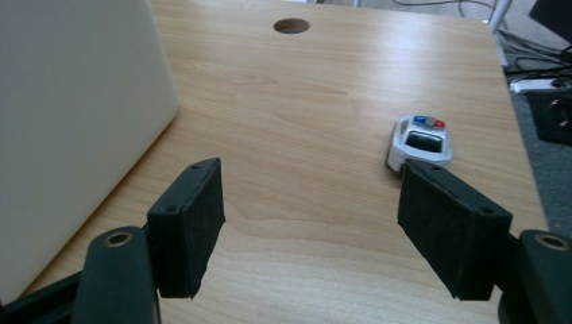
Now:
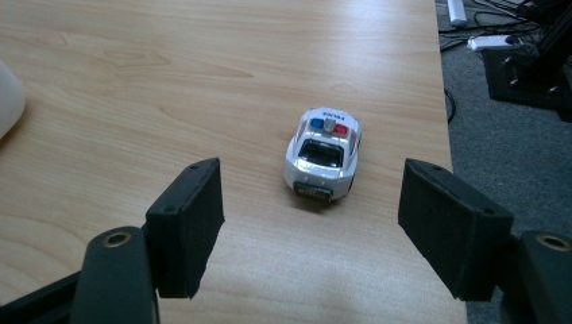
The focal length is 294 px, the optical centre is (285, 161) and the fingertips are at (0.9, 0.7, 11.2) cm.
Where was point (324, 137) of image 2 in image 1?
[426, 129]
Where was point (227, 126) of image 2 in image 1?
[331, 128]
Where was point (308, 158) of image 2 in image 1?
[413, 145]
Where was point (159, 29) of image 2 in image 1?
[265, 58]
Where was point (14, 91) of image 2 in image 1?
[175, 96]
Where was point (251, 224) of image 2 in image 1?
[363, 198]
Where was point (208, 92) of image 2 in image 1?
[311, 103]
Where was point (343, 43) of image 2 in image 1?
[417, 70]
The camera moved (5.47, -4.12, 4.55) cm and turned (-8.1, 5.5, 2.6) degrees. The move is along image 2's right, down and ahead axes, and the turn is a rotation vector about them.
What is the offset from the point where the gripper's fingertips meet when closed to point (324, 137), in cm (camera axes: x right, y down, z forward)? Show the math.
In image 1: (426, 129)
Lens distortion: small
With the camera's turn undone = (426, 129) rotated by (8.1, -5.5, -2.6) degrees = (393, 82)
Shift in x = 393 − 324 = 69 px
Pixels from centre = 393 − 285 = 108 px
Depth = (focal length × move right − pixels from centre × move ahead) / shift = (294 × 5.47 − 108 × 4.55) / 69 = (1608.18 − 491.4) / 69 = 1116.78 / 69 = 16.2 cm
Right of the camera = (x − centre x) × depth / focal length = (324 − 285) × 16.2 / 294 = 2.1 cm
Down from the camera = (y − centre y) × depth / focal length = (137 − 161) × 16.2 / 294 = -1.3 cm
From the fingertips = (right, down, depth) − fingertips = (2.1, -1.3, 16.2) − (0.9, 0.7, 11.2) = (1.2, -2.0, 5.0) cm
Between the fingers? no
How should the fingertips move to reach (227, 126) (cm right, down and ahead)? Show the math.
In image 1: (331, 128)
Lens distortion: small
With the camera's turn undone = (331, 128) rotated by (8.1, -5.5, -2.6) degrees = (301, 84)
Shift in x = 301 − 227 = 74 px
Pixels from centre = 301 − 285 = 16 px
Depth = (focal length × move right − pixels from centre × move ahead) / shift = (294 × 5.47 − 16 × 4.55) / 74 = (1608.18 − 72.8) / 74 = 1535.38 / 74 = 20.7 cm
Right of the camera = (x − centre x) × depth / focal length = (227 − 285) × 20.7 / 294 = -4.1 cm
Down from the camera = (y − centre y) × depth / focal length = (126 − 161) × 20.7 / 294 = -2.5 cm
From the fingertips = (right, down, depth) − fingertips = (-4.1, -2.5, 20.7) − (0.9, 0.7, 11.2) = (-5.0, -3.2, 9.5) cm
Between the fingers? no
